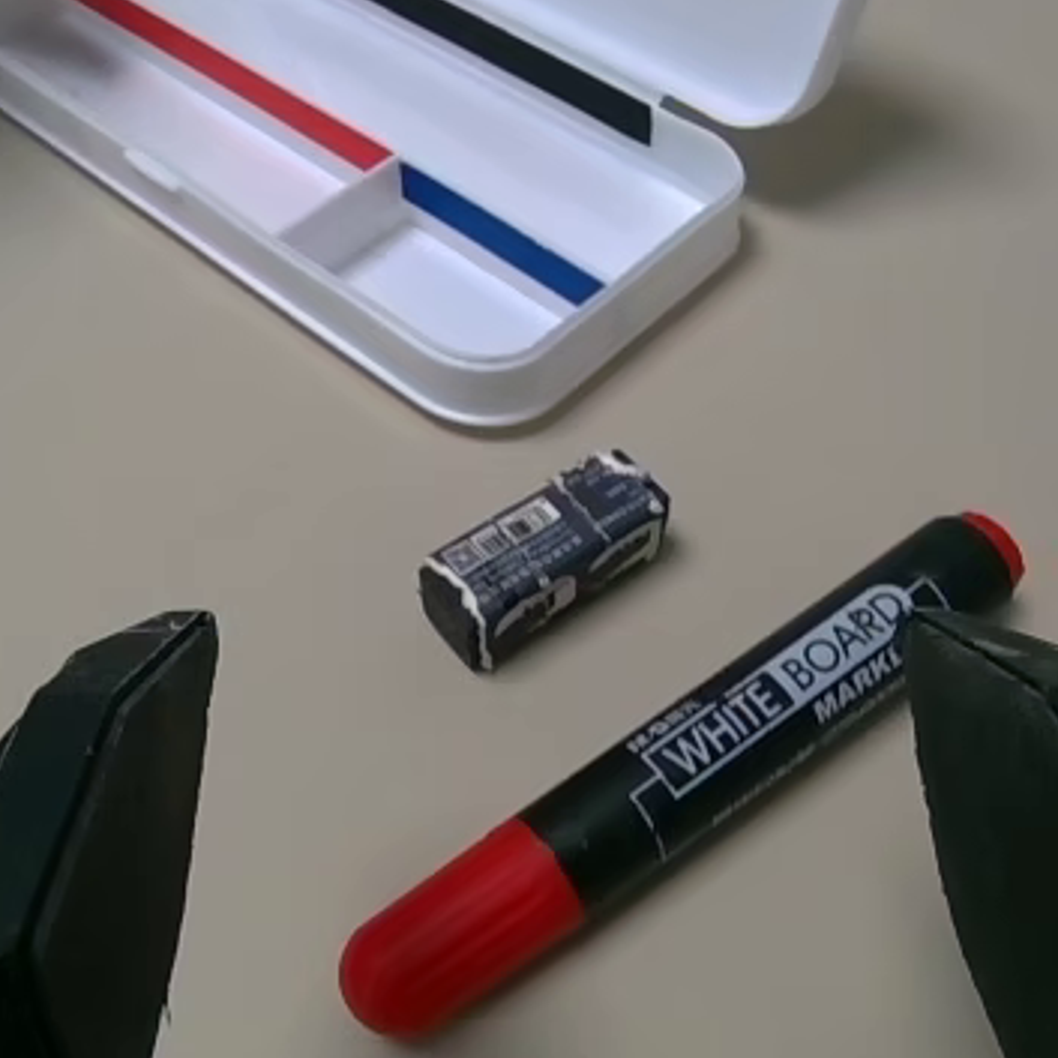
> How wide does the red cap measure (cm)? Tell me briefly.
Approximately 1.6 cm.
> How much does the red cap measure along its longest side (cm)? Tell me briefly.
Looks like 3.3 cm.
